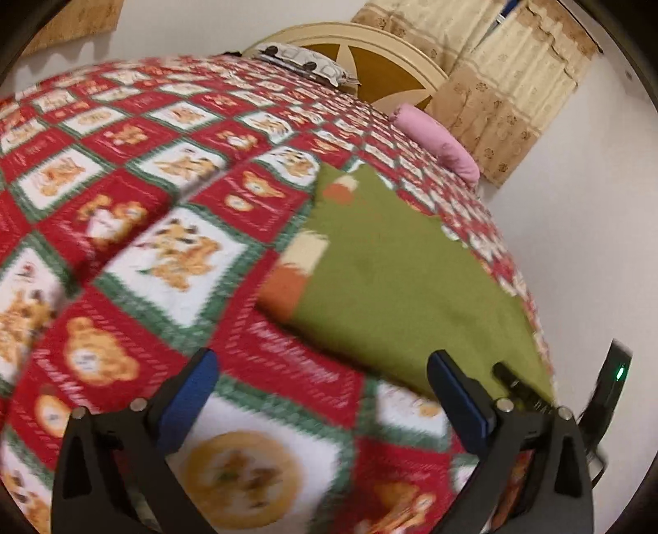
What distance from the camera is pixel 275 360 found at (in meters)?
0.120

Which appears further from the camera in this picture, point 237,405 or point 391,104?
point 391,104

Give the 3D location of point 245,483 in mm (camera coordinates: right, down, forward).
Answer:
(-30, 81, 74)

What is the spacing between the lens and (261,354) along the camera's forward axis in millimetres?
119

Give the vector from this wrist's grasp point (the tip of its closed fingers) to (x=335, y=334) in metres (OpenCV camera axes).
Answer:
(0.008, -0.006, 0.002)

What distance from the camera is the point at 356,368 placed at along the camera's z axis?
5.45 inches

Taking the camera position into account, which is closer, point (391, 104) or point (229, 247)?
point (229, 247)

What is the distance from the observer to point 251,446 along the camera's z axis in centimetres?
8.6

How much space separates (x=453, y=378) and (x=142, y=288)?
14.9 centimetres

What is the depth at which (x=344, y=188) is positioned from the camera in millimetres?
233

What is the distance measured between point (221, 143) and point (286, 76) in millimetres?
922

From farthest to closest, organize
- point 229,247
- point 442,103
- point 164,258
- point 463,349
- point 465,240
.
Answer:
1. point 442,103
2. point 465,240
3. point 463,349
4. point 229,247
5. point 164,258

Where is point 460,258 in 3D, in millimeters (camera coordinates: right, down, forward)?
(192, -32, 310)

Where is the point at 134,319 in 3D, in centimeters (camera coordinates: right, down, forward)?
(-9.1, 1.9, 9.7)

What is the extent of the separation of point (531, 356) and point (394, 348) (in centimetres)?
29.2

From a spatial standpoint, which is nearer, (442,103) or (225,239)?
(225,239)

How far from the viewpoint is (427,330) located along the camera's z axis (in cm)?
17.1

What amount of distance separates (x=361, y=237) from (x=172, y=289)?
14.1 centimetres

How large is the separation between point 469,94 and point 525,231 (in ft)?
3.720

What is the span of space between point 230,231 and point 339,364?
111mm

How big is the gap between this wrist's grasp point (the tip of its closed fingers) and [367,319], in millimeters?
34

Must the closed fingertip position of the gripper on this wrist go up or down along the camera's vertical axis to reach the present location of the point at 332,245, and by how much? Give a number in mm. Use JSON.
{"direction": "up", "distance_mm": 59}

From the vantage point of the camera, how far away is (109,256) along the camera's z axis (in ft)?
0.380

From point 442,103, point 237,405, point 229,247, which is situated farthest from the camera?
point 442,103

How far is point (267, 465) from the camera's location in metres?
0.083

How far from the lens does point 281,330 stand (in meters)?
0.133

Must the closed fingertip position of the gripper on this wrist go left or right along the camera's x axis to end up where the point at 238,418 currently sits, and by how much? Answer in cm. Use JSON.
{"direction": "left", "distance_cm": 3.5}
